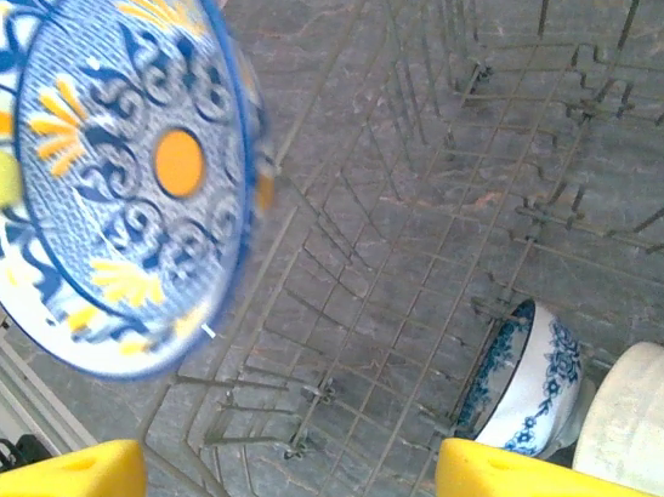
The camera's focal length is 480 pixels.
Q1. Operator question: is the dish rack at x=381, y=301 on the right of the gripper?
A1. yes

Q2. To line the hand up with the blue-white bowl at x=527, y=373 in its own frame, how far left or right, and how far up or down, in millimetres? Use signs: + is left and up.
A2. [-136, -92]

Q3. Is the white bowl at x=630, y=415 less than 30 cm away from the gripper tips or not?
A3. yes

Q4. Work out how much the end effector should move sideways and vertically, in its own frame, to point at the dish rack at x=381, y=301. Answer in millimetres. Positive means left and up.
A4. [-87, -139]

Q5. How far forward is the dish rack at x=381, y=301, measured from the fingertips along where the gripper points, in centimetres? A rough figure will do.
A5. 33

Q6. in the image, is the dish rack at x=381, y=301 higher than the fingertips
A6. yes

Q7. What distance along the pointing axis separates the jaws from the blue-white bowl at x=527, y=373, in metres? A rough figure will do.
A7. 0.15

